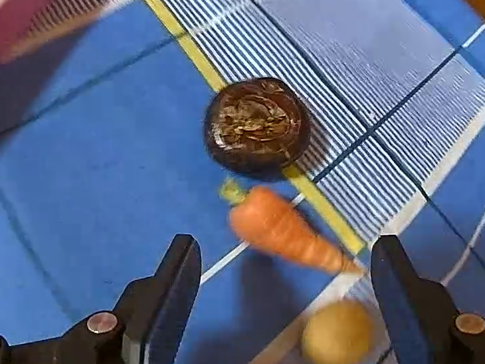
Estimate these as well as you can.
Moving leftward in the image from the pale round fruit at pixel (x=335, y=338), is the gripper heading toward or away from the dark round fruit at pixel (x=254, y=122)? toward
If crop_x is updated from the carrot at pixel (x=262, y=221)'s center x to the pale round fruit at pixel (x=335, y=338)'s center x, does the crop move toward the left or right? right
Counting pixel rows from the top of the image, which of the pale round fruit at pixel (x=335, y=338) or the carrot has the lower row index? the carrot
